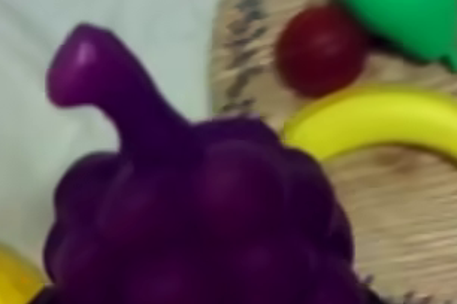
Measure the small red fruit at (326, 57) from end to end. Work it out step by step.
Physical size ≈ 4.9 cm
Edges: (290, 21), (351, 82)
Size in the image = √((351 - 290)² + (82 - 21)²) = 86 px
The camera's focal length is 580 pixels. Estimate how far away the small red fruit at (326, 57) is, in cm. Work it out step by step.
Depth = focal length · physical size / size in the image = 580 · 4.9 / 86 = 33.0 cm
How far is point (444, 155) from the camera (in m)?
0.333
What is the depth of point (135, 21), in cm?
37.9
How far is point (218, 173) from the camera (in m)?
0.100
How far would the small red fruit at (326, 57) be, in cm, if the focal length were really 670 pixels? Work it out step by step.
Depth = focal length · physical size / size in the image = 670 · 4.9 / 86 = 38.2 cm
